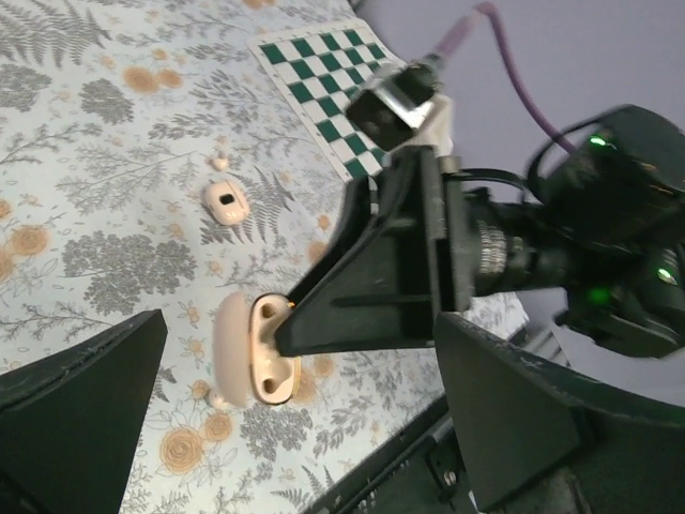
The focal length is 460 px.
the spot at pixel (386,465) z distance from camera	54.0 centimeters
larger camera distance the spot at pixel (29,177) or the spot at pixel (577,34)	The spot at pixel (577,34)
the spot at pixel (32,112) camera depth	44.7 centimeters
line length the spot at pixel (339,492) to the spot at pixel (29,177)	45.1 centimeters
